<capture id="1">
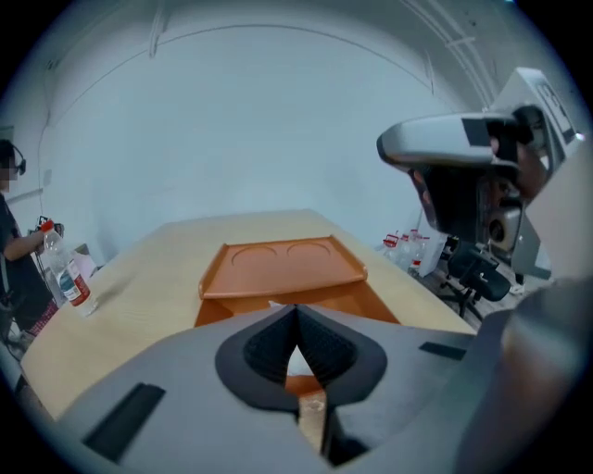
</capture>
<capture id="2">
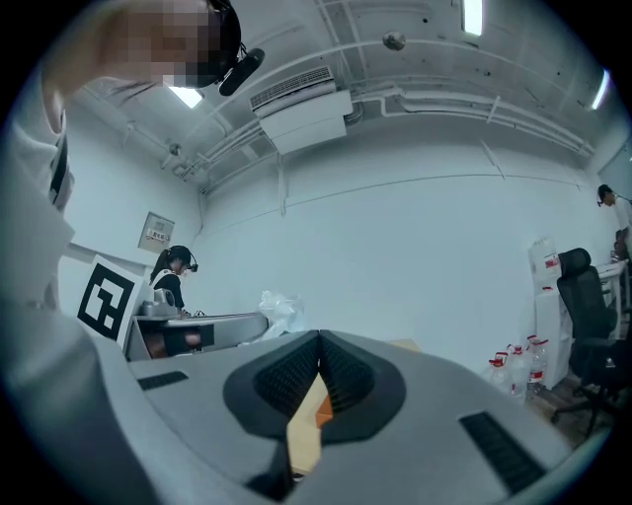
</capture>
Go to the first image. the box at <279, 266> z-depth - 22.9 cm
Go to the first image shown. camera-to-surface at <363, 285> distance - 19.2 cm
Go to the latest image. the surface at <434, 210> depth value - 108.8 cm
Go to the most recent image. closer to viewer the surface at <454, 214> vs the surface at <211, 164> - the surface at <454, 214>
